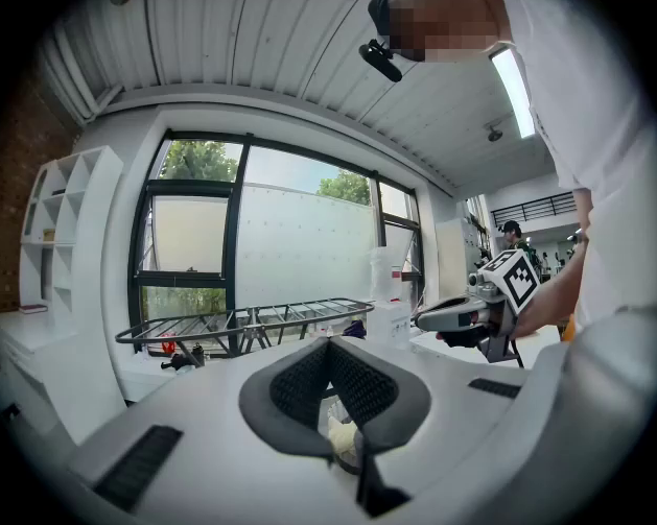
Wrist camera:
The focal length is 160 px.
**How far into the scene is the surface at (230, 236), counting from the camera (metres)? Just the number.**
1.15

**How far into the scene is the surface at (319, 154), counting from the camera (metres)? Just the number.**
1.64

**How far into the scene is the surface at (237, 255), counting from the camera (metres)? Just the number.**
1.25

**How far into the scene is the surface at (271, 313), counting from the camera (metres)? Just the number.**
1.34

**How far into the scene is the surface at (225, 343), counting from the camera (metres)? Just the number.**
1.10

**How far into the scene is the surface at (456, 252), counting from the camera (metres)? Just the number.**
1.78

